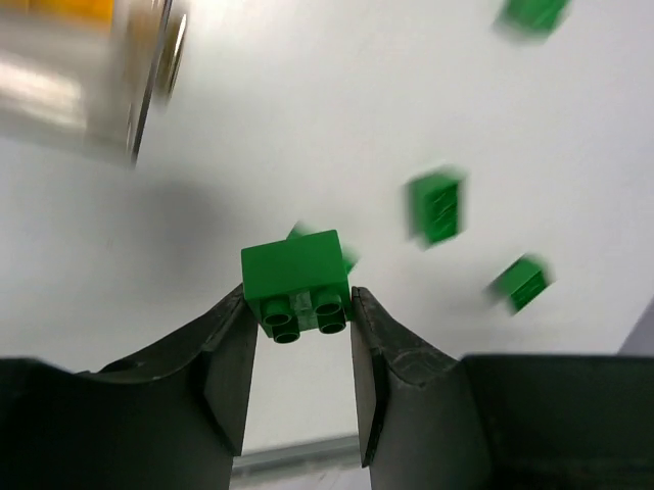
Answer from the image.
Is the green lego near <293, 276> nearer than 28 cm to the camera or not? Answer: yep
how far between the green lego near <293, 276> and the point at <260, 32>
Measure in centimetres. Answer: 15.6 cm
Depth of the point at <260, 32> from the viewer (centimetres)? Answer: 21.3 cm
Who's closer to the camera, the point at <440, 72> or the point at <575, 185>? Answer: the point at <440, 72>
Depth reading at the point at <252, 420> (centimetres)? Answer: 34.8 cm
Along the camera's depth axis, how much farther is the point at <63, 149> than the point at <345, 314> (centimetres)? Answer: 6.8 cm
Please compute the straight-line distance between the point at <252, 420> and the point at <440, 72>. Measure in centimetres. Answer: 31.1 cm
